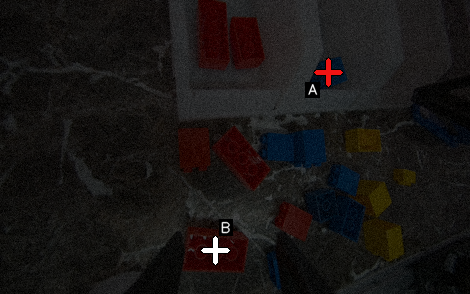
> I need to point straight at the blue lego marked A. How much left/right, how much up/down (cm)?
right 13.1 centimeters, up 7.2 centimeters
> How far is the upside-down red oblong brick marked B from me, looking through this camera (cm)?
about 16.7 centimeters
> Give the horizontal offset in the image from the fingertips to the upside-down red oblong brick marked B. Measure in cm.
left 1.3 centimeters
